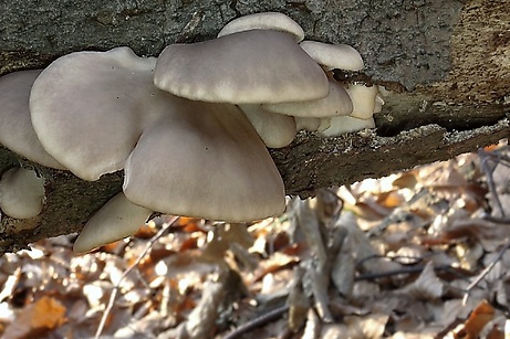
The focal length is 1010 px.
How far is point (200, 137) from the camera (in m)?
0.52
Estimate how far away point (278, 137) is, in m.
0.56
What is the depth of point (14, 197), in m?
0.58
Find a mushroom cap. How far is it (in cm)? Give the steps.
Position in the image: (241, 70)
Opposite edges: (155, 70), (325, 74)
Size in pixels = √((325 − 155)² + (74 − 70)²) = 170 px
Physical size ≈ 8.5 cm
Distance from the camera = focal length × physical size ÷ size in pixels = 1010 × 8.5 ÷ 170 = 50.5 cm
